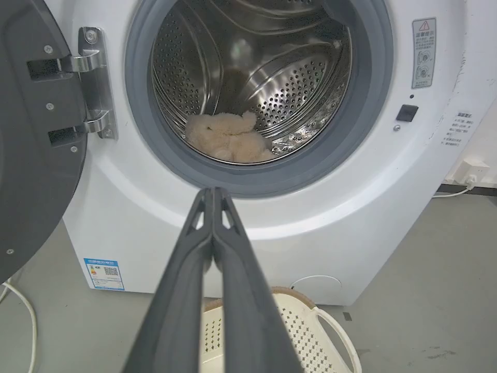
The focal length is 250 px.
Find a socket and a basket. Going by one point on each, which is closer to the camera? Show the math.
Socket: pixel (473, 167), depth ≈ 93.8 cm
Basket: pixel (319, 355), depth ≈ 43.6 cm
Compare the depths: 43.6 < 93.8
Closer to the camera: basket
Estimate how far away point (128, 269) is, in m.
0.519
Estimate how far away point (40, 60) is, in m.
0.256
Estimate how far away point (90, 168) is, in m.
0.377
